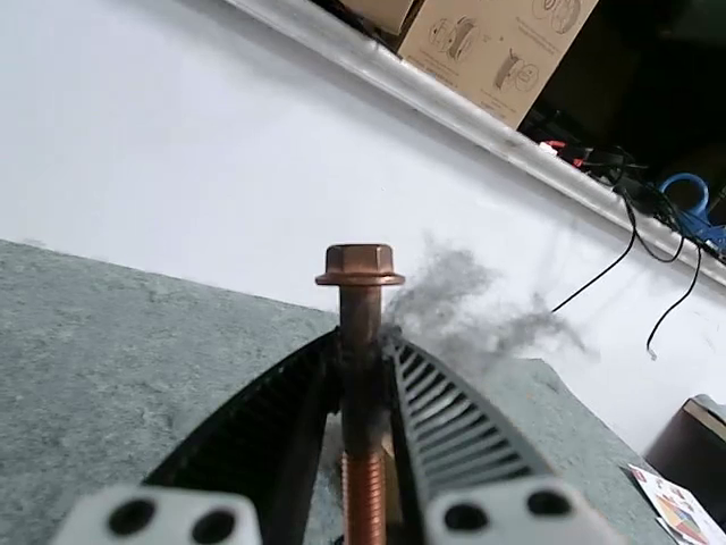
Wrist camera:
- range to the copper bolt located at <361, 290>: 11 cm
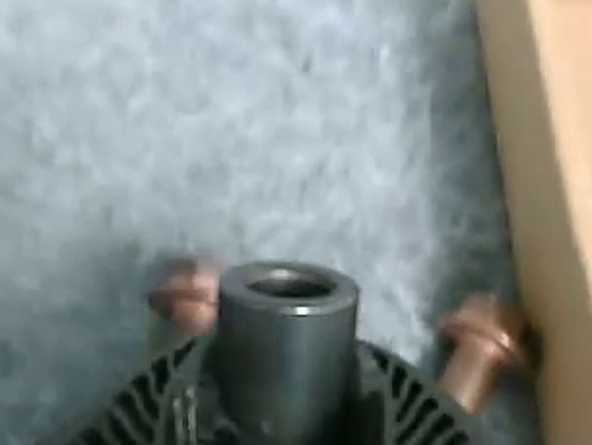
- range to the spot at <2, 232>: 18 cm
